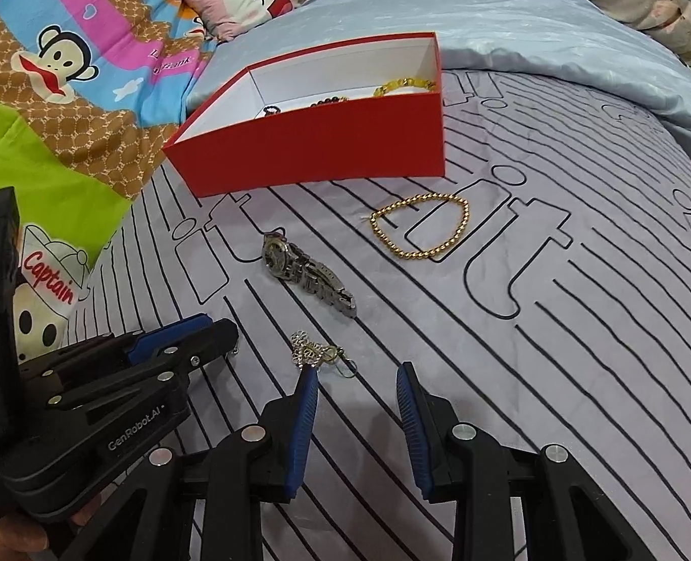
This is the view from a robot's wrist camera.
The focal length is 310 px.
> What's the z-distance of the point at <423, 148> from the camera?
18.7cm
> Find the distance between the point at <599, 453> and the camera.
9.3cm
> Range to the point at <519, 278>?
15.2cm
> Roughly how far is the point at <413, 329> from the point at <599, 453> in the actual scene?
11.8cm
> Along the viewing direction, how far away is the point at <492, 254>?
16.3cm
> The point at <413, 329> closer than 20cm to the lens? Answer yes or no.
yes
